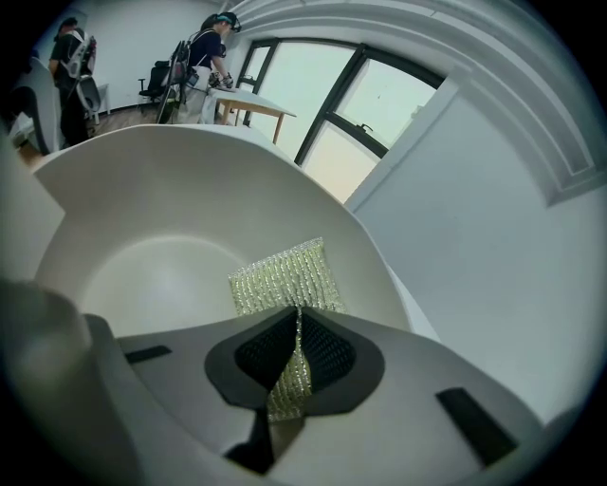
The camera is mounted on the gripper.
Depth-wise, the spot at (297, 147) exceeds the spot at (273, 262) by 1.52 m.
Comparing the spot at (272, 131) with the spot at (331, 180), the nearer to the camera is the spot at (331, 180).
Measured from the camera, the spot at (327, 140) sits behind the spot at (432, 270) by 0.54 m.
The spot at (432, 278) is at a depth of 0.85 m.
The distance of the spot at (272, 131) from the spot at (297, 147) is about 0.60 m.
